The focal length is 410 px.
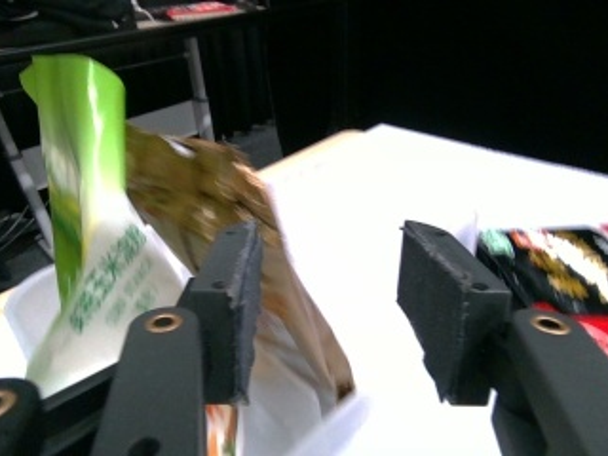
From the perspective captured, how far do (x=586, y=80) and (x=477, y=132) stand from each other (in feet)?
1.061

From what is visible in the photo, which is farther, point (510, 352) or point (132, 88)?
point (132, 88)

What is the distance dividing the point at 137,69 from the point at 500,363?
6.516 ft

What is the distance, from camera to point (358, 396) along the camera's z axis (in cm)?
19.6

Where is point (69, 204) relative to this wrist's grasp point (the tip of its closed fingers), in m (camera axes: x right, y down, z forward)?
(-0.085, -0.015, 0.021)

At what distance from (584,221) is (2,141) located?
153.0 centimetres

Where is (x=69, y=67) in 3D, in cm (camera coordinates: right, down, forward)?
(-7.1, -4.9, 12.3)

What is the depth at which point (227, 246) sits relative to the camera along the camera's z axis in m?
0.090

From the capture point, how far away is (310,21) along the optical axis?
1.428 metres

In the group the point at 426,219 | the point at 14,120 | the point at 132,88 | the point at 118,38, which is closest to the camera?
the point at 426,219

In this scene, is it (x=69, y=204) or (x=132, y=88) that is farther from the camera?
(x=132, y=88)

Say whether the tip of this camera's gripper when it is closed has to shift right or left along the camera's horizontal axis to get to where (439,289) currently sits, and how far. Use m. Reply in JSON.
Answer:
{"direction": "right", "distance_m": 0.020}

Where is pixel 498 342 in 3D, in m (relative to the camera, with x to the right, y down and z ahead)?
(0.034, 0.020, 0.072)

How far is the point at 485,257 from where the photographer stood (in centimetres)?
31.2

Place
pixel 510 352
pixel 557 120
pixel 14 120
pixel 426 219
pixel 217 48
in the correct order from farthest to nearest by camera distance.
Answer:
pixel 217 48 > pixel 14 120 > pixel 557 120 > pixel 426 219 > pixel 510 352

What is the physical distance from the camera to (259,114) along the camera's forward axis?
246.2cm

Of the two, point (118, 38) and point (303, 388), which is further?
point (118, 38)

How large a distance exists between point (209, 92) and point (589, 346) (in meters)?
2.297

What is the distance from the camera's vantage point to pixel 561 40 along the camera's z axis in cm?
109.2

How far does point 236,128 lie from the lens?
7.816 feet

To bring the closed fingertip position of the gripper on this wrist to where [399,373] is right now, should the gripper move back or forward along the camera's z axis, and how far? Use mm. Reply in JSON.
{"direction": "forward", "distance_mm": 116}

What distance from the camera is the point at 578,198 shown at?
0.421 metres

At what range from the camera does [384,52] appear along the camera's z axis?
1.468 meters

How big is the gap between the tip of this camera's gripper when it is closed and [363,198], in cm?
33.4

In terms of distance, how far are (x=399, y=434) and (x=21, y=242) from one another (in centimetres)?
181.1

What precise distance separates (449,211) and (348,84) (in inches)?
48.18

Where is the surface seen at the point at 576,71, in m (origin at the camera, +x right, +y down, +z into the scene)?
(0.720, -0.415, 1.100)
